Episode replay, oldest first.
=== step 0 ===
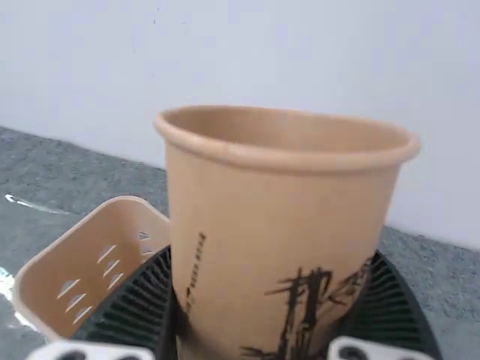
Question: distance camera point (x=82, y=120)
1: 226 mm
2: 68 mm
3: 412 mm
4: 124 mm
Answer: 3

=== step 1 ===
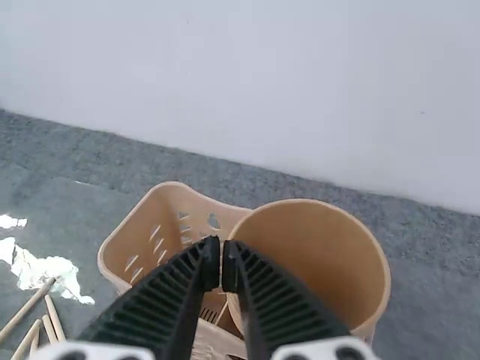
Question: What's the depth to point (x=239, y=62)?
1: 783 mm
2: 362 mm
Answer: 2

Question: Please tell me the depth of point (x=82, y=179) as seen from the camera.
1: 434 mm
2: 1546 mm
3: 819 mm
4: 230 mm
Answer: 1

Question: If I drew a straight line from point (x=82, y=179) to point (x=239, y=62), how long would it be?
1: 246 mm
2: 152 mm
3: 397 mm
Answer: 1

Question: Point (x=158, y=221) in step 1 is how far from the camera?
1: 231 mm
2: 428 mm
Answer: 1

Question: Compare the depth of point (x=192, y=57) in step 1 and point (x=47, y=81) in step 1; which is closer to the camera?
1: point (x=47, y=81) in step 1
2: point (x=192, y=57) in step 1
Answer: 2

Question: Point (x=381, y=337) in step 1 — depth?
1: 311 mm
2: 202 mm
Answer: 1

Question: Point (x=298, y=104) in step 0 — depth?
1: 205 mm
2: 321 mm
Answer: 2

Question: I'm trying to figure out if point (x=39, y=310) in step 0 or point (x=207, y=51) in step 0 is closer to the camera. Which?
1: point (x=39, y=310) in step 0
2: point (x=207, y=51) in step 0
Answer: 1

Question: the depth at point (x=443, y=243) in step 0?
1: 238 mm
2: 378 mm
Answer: 2

